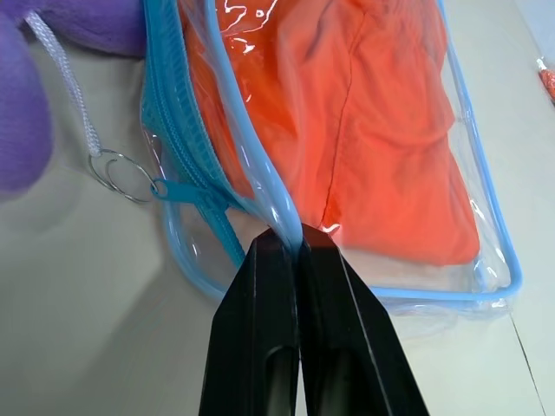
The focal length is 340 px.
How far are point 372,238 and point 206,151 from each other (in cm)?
8.8

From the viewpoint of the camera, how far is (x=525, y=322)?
238mm

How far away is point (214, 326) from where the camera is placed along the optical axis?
2.45 inches

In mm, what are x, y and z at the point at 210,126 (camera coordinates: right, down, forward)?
(-18, -25, 102)

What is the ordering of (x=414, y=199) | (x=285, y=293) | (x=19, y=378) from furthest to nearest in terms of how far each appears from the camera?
1. (x=414, y=199)
2. (x=19, y=378)
3. (x=285, y=293)

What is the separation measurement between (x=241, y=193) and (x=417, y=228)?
111 mm

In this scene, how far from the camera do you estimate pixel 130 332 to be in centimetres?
10.7

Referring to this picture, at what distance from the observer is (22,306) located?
0.316 ft

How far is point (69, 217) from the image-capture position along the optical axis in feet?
0.359

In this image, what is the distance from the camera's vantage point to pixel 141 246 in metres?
0.117

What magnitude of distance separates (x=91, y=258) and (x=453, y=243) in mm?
184

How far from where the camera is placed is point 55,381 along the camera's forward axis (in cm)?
9.4

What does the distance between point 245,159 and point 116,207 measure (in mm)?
56

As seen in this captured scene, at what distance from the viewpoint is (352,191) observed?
0.483ft

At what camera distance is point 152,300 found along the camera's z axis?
0.368 ft

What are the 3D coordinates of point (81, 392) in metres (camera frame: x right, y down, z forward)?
(-0.053, 0.052, 0.096)

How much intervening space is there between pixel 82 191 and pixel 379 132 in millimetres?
133

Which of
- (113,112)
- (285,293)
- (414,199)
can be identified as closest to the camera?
(285,293)

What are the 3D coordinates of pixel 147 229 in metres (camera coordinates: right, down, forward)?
(-0.043, 0.007, 0.119)

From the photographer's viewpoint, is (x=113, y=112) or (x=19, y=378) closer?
(x=19, y=378)

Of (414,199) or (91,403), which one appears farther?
(414,199)

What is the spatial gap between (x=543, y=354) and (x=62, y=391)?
0.946 ft
